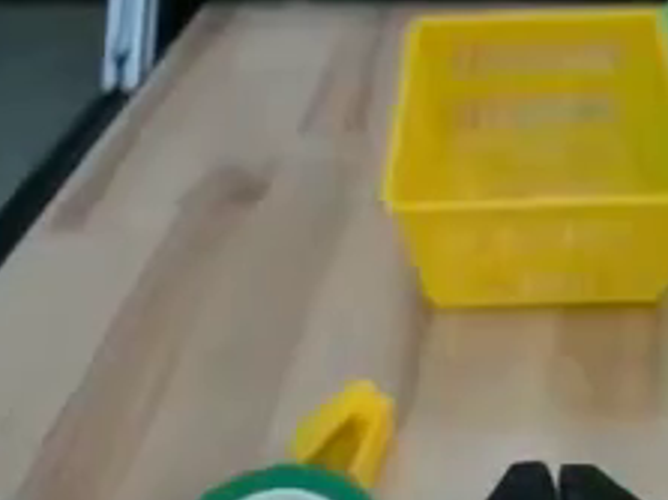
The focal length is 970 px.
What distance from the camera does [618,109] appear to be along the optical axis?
44.0 centimetres

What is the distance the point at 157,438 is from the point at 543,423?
12.9 centimetres

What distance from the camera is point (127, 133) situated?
0.51 meters

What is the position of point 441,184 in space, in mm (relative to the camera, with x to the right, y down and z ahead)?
(47, -27, 418)

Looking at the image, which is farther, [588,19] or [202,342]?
[588,19]

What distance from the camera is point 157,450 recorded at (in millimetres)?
331

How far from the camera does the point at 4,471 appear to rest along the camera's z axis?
1.090ft

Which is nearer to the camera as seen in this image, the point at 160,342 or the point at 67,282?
the point at 160,342

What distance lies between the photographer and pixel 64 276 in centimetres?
41.7

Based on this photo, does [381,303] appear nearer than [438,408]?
No

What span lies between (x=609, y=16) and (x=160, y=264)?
0.721 ft

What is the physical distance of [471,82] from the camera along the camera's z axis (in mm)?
450

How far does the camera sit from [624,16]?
1.393ft

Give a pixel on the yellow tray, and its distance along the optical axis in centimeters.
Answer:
(543, 151), 44.3 centimeters

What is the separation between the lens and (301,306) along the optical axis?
38.0 cm

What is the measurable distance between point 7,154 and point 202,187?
1.90 m

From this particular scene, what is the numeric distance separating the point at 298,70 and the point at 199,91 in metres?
0.05

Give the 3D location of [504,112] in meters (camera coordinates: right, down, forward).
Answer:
(0.080, -0.063, 0.454)
